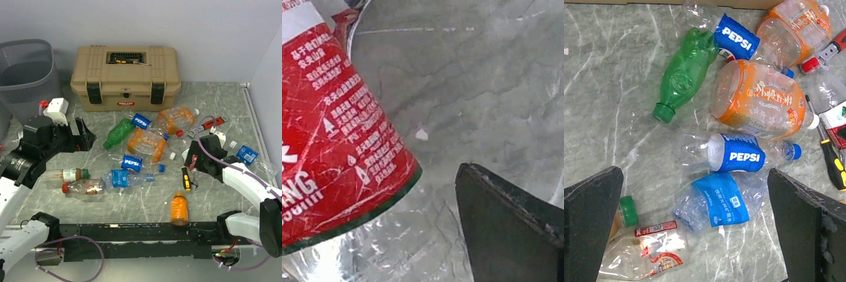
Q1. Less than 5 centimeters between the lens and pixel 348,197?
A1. No.

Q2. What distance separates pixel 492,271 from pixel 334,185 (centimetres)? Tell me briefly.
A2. Approximately 4.4 centimeters.

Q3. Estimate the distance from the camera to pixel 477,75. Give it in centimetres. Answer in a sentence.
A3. That's 16.9 centimeters.

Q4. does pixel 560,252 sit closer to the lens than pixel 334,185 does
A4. Yes.

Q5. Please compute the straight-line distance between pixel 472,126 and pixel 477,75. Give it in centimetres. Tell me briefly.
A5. roughly 1.8 centimeters

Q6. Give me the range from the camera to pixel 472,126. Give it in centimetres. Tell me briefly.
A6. Close to 17.4 centimeters.

